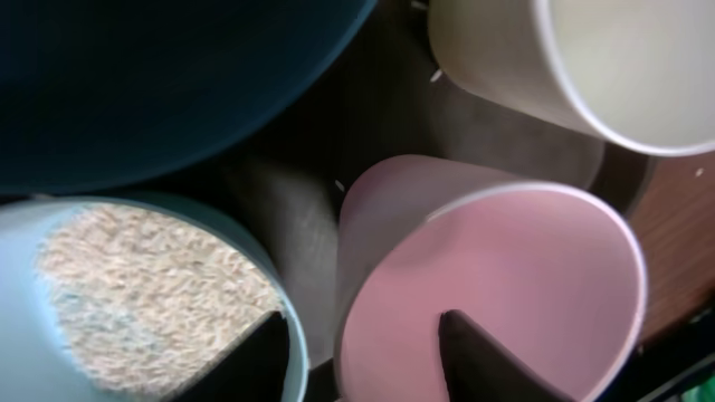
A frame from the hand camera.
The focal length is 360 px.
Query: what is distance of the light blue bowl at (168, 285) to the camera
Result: 14.4 cm
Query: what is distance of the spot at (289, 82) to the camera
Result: 9.7 cm
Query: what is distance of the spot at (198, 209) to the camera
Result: 12.9 cm
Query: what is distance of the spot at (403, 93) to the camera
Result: 14.5 cm
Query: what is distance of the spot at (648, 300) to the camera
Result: 20.7 cm
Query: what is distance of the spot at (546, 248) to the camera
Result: 11.2 cm
